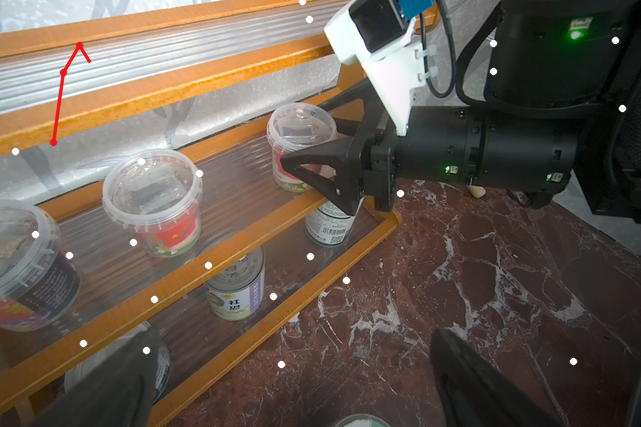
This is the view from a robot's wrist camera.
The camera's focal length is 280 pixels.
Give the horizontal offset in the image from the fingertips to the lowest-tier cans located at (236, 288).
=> 58mm to the left
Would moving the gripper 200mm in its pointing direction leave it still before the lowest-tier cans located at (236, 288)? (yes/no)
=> no
